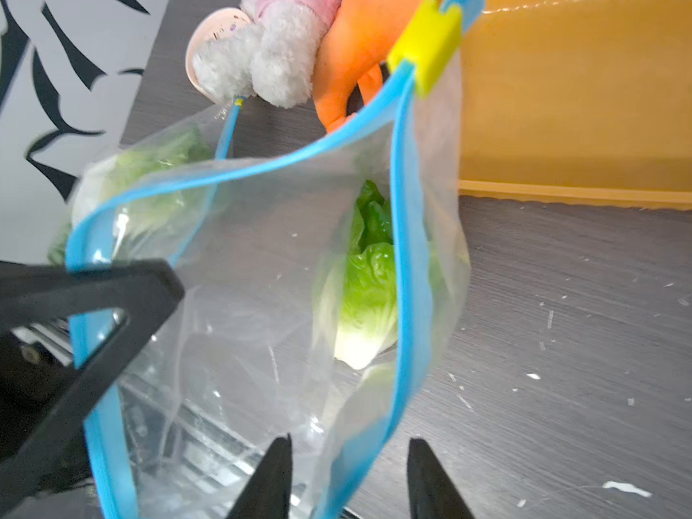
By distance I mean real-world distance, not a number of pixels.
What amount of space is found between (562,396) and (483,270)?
135 millimetres

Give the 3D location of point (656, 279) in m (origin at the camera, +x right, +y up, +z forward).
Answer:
(0.286, -0.017, 0.289)

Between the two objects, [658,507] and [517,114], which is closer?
[658,507]

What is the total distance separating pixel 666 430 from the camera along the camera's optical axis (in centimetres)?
26.9

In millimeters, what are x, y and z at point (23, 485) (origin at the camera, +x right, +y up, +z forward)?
(-96, -63, 99)

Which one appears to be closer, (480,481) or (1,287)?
(1,287)

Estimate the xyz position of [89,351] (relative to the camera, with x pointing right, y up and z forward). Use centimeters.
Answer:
(-8.4, -2.8, 11.0)

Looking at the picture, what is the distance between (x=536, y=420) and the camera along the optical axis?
0.309 meters

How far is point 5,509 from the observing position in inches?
3.83

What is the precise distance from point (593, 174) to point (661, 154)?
5.5 centimetres

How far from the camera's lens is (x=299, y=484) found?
29.1cm

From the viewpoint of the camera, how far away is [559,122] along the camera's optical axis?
1.091 feet

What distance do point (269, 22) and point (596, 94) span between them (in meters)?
0.361

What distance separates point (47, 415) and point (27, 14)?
678mm

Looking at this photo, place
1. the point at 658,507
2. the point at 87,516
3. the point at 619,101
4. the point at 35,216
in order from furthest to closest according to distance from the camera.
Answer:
the point at 35,216
the point at 87,516
the point at 619,101
the point at 658,507

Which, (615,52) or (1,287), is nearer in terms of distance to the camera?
(1,287)

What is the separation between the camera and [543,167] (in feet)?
1.091

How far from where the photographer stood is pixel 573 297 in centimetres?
31.2

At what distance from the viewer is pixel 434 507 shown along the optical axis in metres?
0.065

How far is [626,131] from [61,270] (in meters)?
0.430

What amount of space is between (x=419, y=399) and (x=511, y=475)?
0.355 ft

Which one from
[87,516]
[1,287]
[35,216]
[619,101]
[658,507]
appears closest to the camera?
[1,287]

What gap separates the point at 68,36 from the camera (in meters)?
0.556
